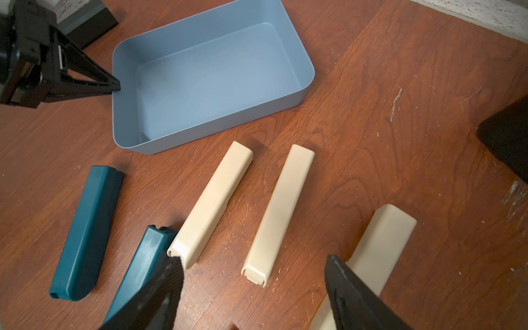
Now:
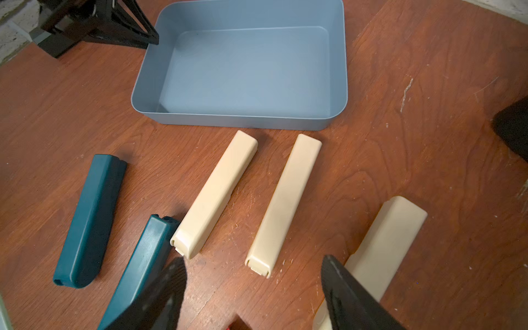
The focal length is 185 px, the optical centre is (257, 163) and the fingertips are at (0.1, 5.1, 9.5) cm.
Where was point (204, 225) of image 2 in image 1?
[201, 234]
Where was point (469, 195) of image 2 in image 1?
[457, 202]
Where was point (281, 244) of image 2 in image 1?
[277, 251]
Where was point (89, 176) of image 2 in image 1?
[85, 187]
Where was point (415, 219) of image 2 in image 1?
[405, 226]
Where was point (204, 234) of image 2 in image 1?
[201, 244]
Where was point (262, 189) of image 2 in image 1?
[258, 198]
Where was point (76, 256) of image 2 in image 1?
[72, 269]
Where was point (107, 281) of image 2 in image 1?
[103, 293]
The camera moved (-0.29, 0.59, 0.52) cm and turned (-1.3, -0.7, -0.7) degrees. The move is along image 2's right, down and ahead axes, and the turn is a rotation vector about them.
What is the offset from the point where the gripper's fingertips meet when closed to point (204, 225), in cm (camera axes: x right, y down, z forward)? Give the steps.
Same point in image 1: (201, 234)
Lens distortion: small
Corrected for the turn = (201, 234) rotated by (1.3, 0.7, 0.7) degrees = (203, 228)
Shift in y = 228 − 225 = 3 px, too small to triangulate
Depth by eye ≈ 19.2 cm
Right of the camera ≈ -5.5 cm
Down from the camera ≈ 6.0 cm
From the fingertips = (right, down, depth) − fingertips = (-5.5, 6.0, 19.2) − (0.1, 5.1, 9.5) = (-5.6, 0.9, 9.7) cm
Between the fingers? no
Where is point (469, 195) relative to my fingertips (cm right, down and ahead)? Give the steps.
Same point in image 1: (457, 202)
Lens distortion: small
Corrected for the turn = (457, 202) rotated by (1.3, 0.7, 0.7) degrees = (461, 201)
Shift in x = 461 − 469 = -8 px, too small to triangulate
Depth by eye ≈ 20.2 cm
Right of the camera ≈ 23.2 cm
Down from the camera ≈ 3.3 cm
From the fingertips = (right, down, depth) − fingertips = (23.2, 3.3, 20.2) − (0.1, 5.1, 9.5) = (23.1, -1.8, 10.7) cm
Between the fingers? no
